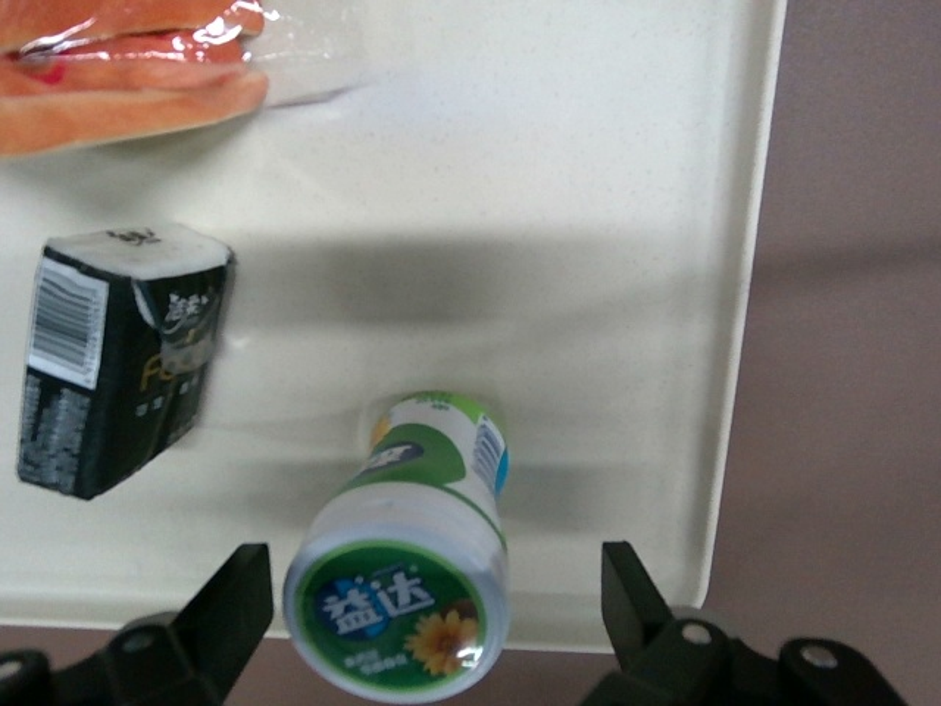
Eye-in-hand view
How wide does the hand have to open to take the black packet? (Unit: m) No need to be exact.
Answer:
0.05
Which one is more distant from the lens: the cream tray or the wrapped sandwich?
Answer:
cream tray
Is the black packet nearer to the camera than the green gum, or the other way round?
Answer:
green gum
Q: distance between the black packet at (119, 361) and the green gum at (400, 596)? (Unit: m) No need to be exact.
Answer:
0.10
